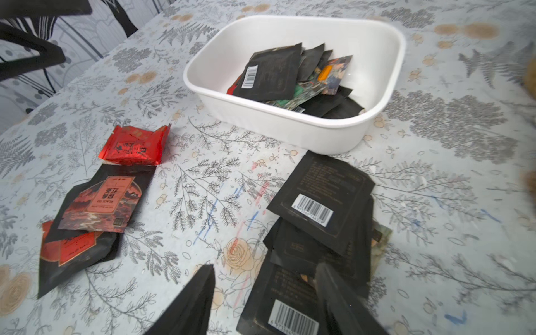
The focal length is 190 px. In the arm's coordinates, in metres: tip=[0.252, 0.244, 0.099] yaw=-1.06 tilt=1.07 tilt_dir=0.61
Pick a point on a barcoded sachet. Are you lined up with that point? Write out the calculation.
Barcoded sachet: at (284, 307)
Where the gripper would land if it went straight down: (283, 286)
Offset right in the image ≈ 0.001 m
Offset up in the image ≈ -0.013 m
Image right, in the arm's axes = (cos(yaw), sin(yaw)) = (cos(-1.06), sin(-1.06)) = (0.489, -0.872)
Image up, in the arm's axes = (-sin(yaw), cos(yaw)) = (0.872, 0.489)
Move = offset right * image right + offset up * image up = 0.001 * (0.489, -0.872) + (-0.013) * (0.872, 0.489) = (-0.011, -0.007) m
Target = tip + move = (0.252, 0.244) + (-0.011, -0.007) = (0.241, 0.237) m
Length of the move = sqrt((-0.011)^2 + (-0.007)^2) = 0.013 m
Lined up (within 0.02 m)? 0.013 < 0.02, so yes
